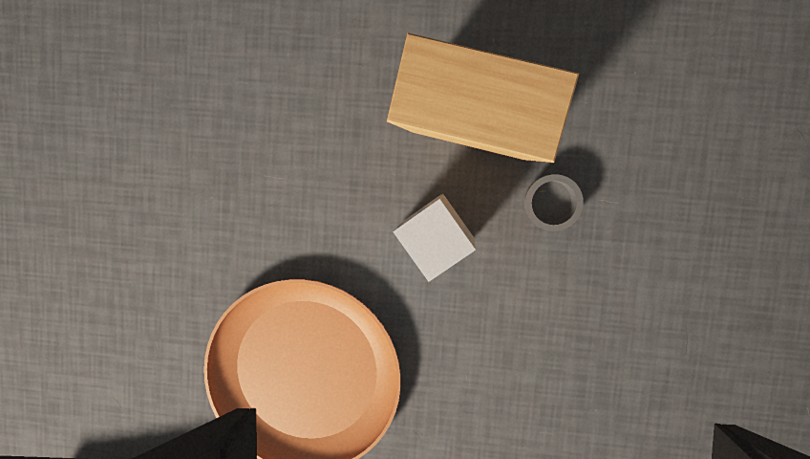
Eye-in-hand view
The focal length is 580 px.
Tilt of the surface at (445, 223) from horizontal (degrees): 0 degrees
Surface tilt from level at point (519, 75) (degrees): 0 degrees
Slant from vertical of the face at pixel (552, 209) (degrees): 90 degrees
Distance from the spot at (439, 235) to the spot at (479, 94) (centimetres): 12.6 cm
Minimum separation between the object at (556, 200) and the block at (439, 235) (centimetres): 4.2 cm
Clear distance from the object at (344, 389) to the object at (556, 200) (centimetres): 13.3 cm
